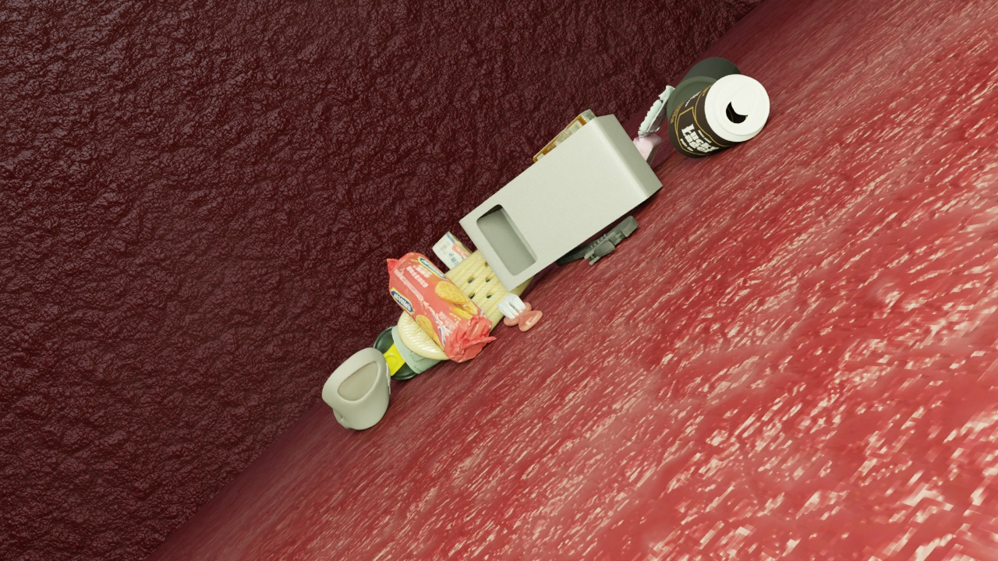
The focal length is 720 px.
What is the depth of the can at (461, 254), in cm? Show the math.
Edges: (434, 244), (478, 279)
Real size parallel to the image plane ≈ 9.3 cm
Apparent size = √((478 - 434)² + (279 - 244)²) = 56 px
Distance from the camera = focal length · real size / apparent size = 720 · 9.3 / 56 = 119.6 cm
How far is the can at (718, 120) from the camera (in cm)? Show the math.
Edges: (671, 140), (767, 93)
Real size parallel to the image plane ≈ 12.2 cm
Apparent size = √((767 - 671)² + (140 - 93)²) = 107 px
Distance from the camera = focal length · real size / apparent size = 720 · 12.2 / 107 = 82.1 cm
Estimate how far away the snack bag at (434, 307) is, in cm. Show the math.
Edges: (387, 259), (481, 350)
Real size parallel to the image plane ≈ 17.2 cm
Apparent size = √((481 - 387)² + (350 - 259)²) = 131 px
Distance from the camera = focal length · real size / apparent size = 720 · 17.2 / 131 = 94.5 cm
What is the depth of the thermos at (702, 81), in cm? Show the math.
Edges: (665, 113), (737, 67)
Real size parallel to the image plane ≈ 12.2 cm
Apparent size = √((737 - 665)² + (113 - 67)²) = 85 px
Distance from the camera = focal length · real size / apparent size = 720 · 12.2 / 85 = 103.3 cm
